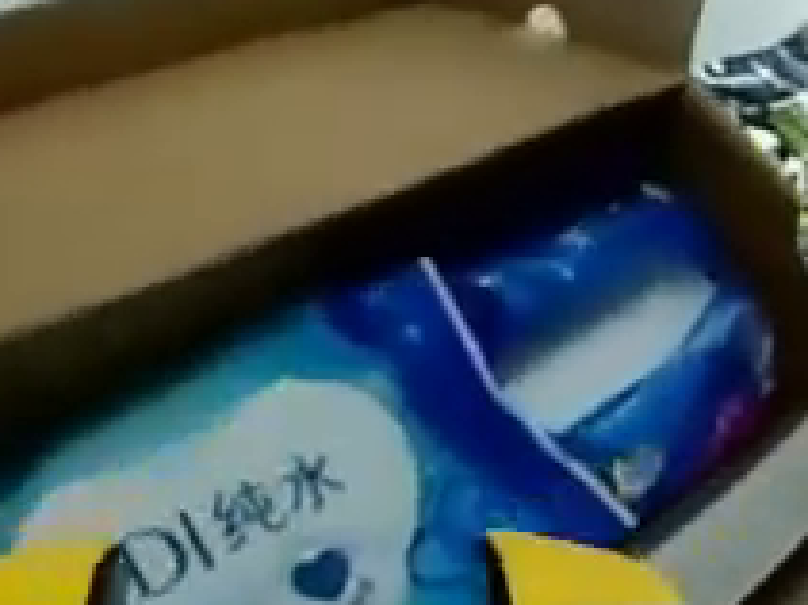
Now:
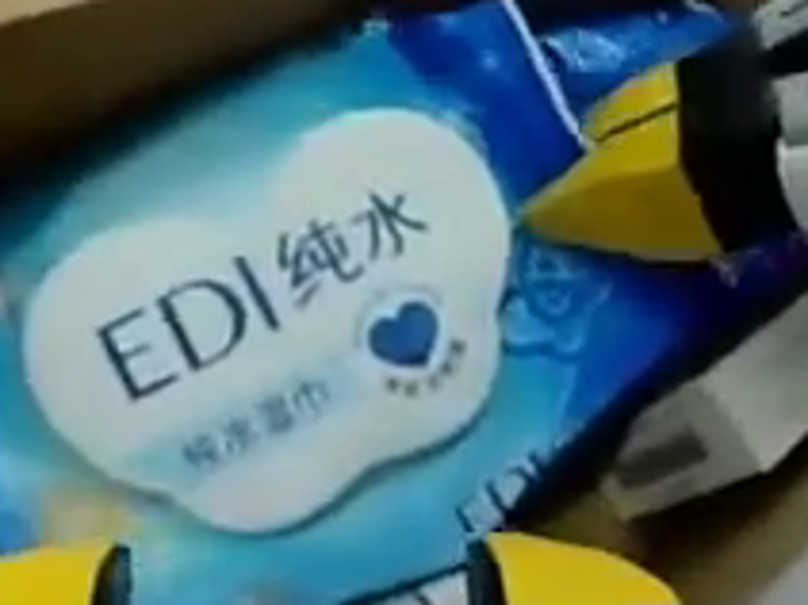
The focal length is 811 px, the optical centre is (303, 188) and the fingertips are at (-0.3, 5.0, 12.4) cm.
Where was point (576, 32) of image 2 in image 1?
[516, 261]
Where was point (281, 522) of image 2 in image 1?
out of view
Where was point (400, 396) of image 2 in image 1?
out of view
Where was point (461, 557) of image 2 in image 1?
out of view
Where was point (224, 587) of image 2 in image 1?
out of view
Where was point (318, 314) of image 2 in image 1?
[247, 557]
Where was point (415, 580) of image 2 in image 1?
out of view
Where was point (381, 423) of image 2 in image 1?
out of view
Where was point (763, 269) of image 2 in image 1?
[677, 475]
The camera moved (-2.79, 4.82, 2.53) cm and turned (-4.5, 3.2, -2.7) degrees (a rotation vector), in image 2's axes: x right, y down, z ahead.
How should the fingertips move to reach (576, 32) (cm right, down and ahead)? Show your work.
Same point in image 1: (516, 261)
Lens distortion: large, but it has little effect on this depth
Corrected for the turn = (516, 261) rotated by (4.5, -3.2, 2.7) degrees = (465, 205)
Shift in y = 205 - 32 = 173 px
Pixels from centre = 205 - 188 = 17 px
Depth = (focal length × move down - pixels from centre × move ahead) / shift = (811 × 4.82 - 17 × 2.53) / 173 = (3909.02 - 43.01) / 173 = 3866.01 / 173 = 22.3 cm
Right of the camera ≈ 8.0 cm
Down from the camera ≈ -4.5 cm
Offset = (right, down, depth) - fingertips = (8.0, -4.5, 22.3) - (-0.3, 5.0, 12.4) = (8.3, -9.5, 9.9) cm
Between the fingers? no
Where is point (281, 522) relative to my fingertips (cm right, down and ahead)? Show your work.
Same point in image 1: out of view, so can't triangulate
Estimated depth ≈ 15.8 cm
Right of the camera ≈ -0.5 cm
Down from the camera ≈ 6.9 cm
Offset = (right, down, depth) - fingertips = (-0.5, 6.9, 15.8) - (-0.3, 5.0, 12.4) = (-0.2, 1.9, 3.4) cm
Between the fingers? no
